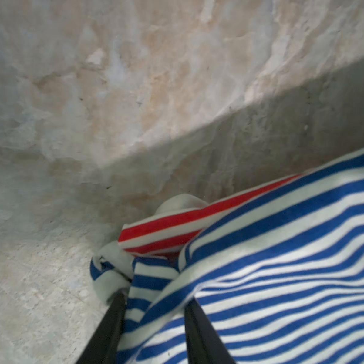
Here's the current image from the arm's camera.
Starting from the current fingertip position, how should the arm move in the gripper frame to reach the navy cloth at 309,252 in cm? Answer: 6.7 centimetres to the right, then 2.5 centimetres up, then 0.4 centimetres forward
